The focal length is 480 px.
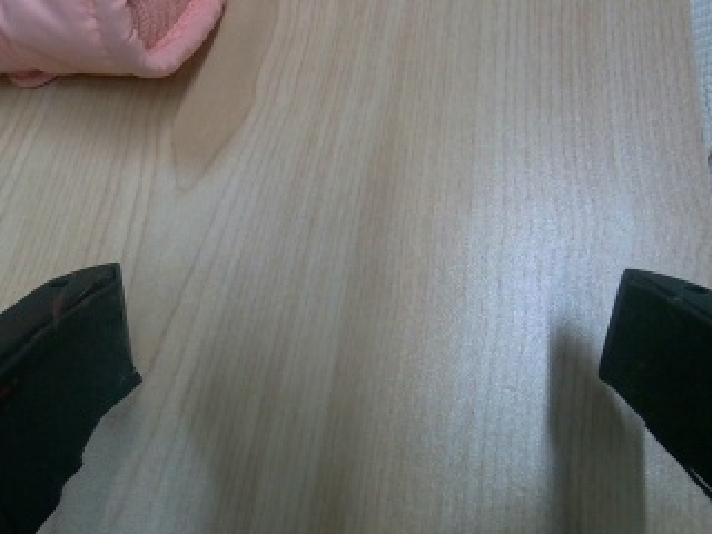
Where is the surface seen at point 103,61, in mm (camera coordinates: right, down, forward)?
(-67, -55, 123)

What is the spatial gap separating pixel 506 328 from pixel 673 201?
51 mm

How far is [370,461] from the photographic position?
9.9 cm

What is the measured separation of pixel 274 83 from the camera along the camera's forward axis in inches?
5.40

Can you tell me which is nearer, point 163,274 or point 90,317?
point 90,317

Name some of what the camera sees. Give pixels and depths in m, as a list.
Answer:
- pink cuff [36,38]: 0.119 m

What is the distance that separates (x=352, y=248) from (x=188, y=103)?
6.7 centimetres

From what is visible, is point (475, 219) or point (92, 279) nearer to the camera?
point (92, 279)

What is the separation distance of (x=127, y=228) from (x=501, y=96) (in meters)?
0.105

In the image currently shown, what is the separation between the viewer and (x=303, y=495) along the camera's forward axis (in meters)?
0.097

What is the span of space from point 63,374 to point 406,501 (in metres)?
0.067

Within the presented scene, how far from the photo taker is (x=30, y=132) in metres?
0.137

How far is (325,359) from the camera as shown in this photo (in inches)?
4.22

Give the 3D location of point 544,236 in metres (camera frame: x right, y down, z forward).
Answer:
(0.044, -0.007, 0.116)

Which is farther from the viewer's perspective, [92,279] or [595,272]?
[595,272]

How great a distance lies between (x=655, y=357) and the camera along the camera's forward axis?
7.5 centimetres

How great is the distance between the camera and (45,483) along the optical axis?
6.5 centimetres

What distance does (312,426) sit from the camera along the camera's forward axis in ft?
0.335
